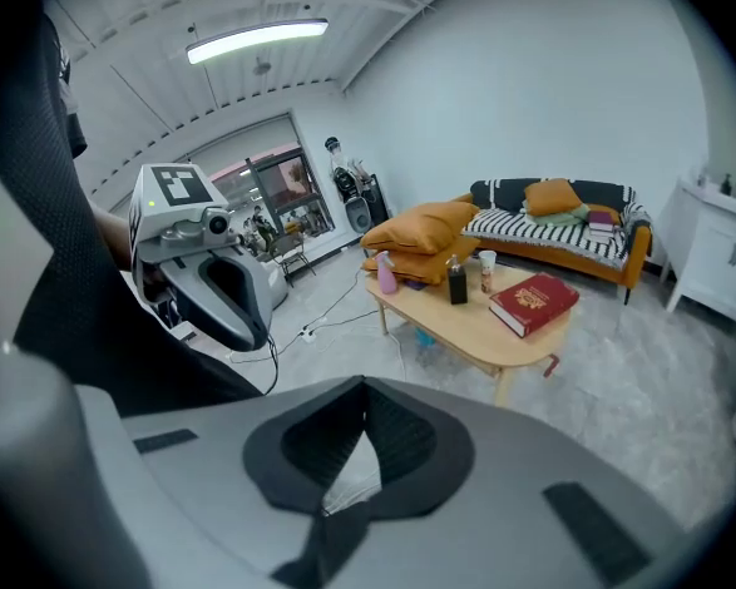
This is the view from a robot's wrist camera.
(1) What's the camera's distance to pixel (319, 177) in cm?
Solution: 276 cm.
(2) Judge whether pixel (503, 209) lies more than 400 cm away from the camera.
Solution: No.
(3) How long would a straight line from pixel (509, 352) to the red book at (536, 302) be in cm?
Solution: 19 cm.
